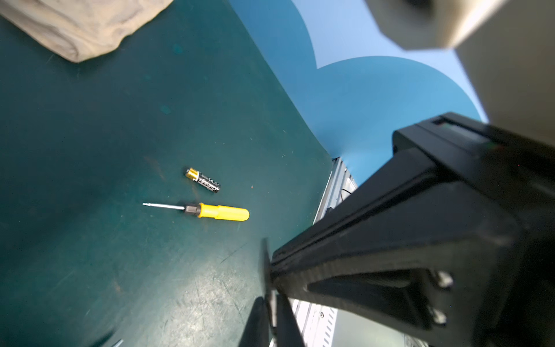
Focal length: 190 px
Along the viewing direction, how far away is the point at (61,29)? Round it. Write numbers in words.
eight inches
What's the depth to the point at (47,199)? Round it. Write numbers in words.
seven inches
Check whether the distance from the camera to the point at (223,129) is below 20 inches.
yes
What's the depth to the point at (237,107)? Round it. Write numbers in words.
fourteen inches
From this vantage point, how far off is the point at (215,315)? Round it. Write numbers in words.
ten inches
